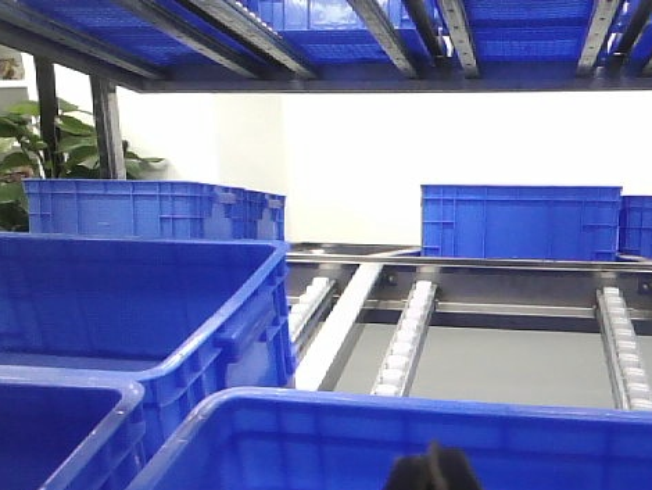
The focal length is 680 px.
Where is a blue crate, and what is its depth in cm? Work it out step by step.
Position in the image: (470, 221)
Edges: (424, 219), (618, 224)
Size in pixels = sqrt((618 - 424)^2 + (224 - 219)^2) = 194 px
Physical size ≈ 42.2 cm
Depth = focal length * physical size / size in pixels = 680 * 42.2 / 194 = 147.9 cm
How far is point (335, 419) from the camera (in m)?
0.487
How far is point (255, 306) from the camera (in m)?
0.693
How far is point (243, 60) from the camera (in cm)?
196.7
